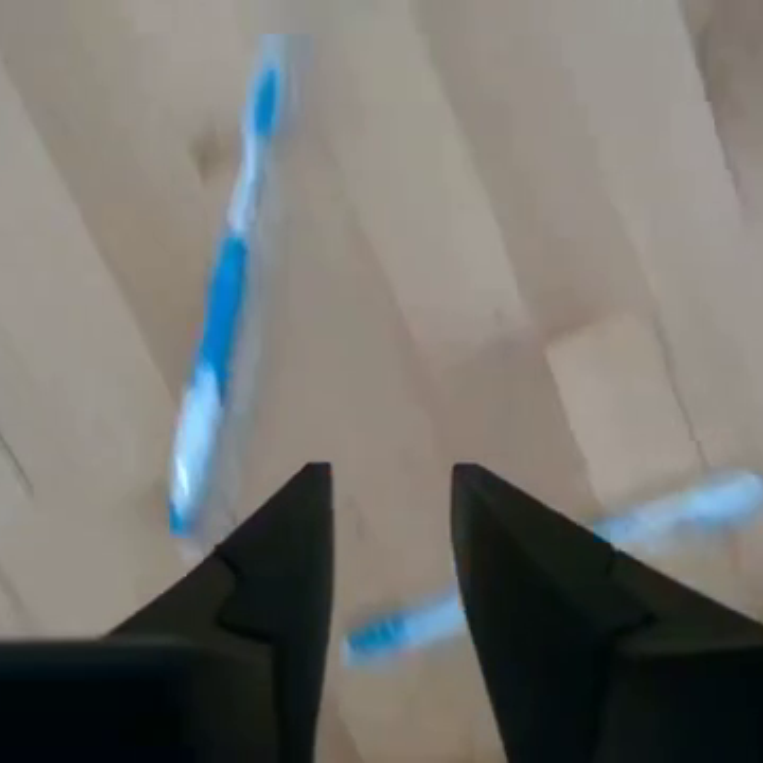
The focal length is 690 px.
**Question:** What's the lateral misalignment of the wrapped blue toothbrush at column 217, row 342 relative to the jaws?
(A) right: 2 in (B) left: 2 in
**Answer:** B

**Question:** How far forward until the jaws are level with the wrapped blue toothbrush at column 217, row 342?
(A) 6 in (B) 9 in
**Answer:** A

